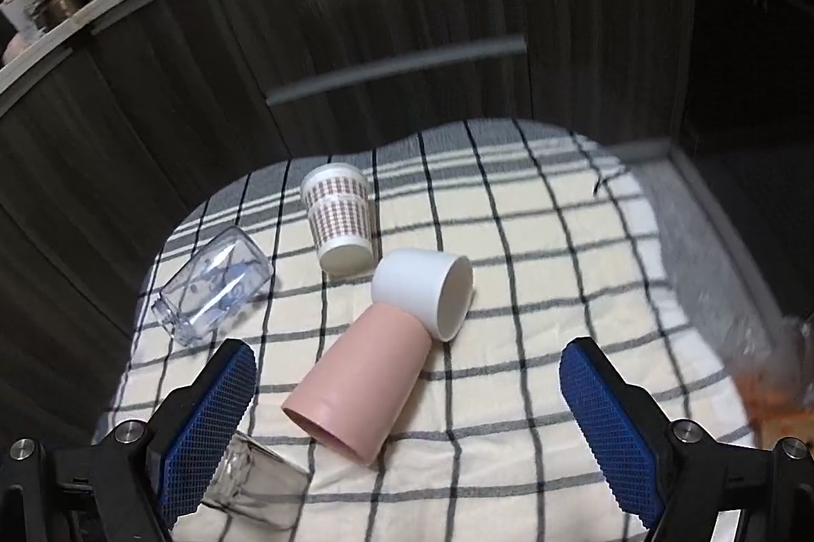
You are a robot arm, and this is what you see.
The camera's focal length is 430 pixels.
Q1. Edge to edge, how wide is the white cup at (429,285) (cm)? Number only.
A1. 5.4

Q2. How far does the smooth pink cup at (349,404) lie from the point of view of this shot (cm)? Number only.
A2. 25.2

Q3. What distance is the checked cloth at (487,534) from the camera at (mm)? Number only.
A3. 226

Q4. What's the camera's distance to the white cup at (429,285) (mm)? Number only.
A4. 305

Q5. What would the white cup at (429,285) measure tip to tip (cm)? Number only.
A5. 8.1

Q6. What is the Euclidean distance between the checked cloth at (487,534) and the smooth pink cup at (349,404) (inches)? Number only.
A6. 5.2

